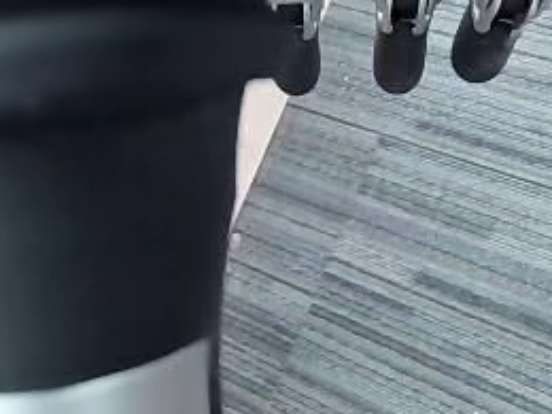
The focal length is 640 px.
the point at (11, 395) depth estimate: 53 millimeters
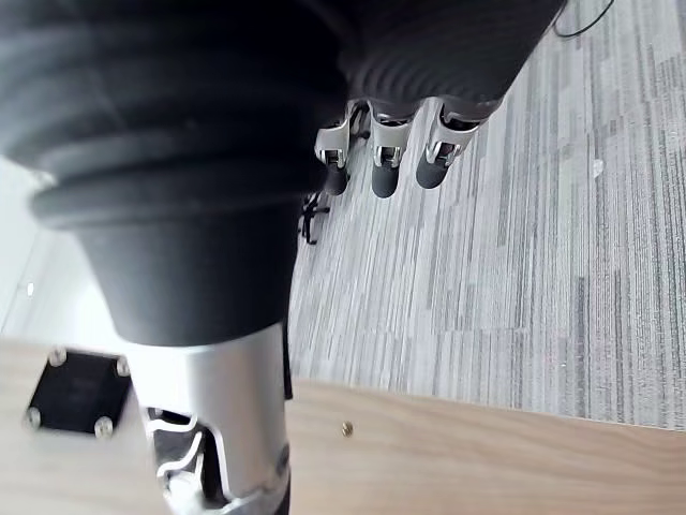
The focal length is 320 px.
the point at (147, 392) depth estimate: 61 millimeters
